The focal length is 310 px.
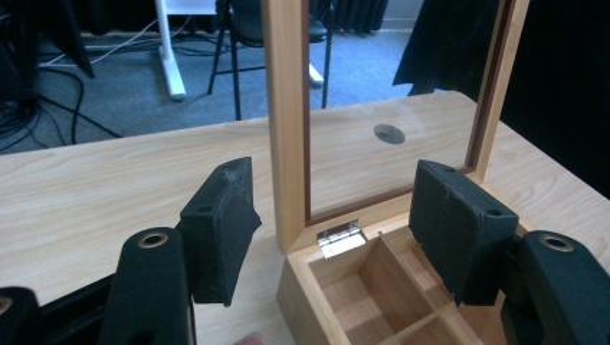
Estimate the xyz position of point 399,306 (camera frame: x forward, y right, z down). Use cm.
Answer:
(25.0, 7.6, 10.8)

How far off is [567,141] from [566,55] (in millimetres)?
307

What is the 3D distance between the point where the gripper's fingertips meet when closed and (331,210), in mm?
130

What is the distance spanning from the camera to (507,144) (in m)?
0.519

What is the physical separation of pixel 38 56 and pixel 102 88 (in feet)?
1.239

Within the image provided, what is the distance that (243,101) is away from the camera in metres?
1.489

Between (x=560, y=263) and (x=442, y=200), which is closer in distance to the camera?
(x=560, y=263)

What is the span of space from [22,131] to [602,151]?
2.052 m

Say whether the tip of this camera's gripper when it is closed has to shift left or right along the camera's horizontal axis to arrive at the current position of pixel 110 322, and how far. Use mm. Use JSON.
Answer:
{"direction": "left", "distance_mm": 40}

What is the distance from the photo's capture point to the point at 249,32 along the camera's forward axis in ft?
3.477

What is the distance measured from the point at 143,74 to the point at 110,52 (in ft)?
0.780

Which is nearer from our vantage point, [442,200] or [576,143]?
[442,200]

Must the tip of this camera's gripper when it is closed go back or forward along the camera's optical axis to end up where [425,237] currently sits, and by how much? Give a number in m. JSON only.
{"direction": "back", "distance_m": 0.018}

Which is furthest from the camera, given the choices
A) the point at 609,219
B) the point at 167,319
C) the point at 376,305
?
the point at 609,219

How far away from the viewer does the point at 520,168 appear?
1.559 feet

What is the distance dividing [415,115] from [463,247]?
0.210m

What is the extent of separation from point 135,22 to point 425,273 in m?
2.000

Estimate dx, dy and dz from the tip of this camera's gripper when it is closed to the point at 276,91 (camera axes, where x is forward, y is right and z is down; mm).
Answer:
(65, -26, -54)

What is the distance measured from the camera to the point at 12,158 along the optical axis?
33.4 centimetres

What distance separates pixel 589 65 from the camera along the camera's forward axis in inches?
41.29

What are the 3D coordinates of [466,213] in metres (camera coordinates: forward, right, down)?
(0.076, 0.039, 0.010)

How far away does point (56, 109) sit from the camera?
127.0cm

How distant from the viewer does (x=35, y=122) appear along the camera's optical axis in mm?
1205

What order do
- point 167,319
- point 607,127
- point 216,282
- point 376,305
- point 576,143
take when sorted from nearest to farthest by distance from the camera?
point 167,319 → point 216,282 → point 376,305 → point 607,127 → point 576,143

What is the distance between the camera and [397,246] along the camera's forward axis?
0.294 meters

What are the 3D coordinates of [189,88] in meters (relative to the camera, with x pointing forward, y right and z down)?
(1.511, -0.562, -0.410)

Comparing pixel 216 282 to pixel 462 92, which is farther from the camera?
pixel 462 92
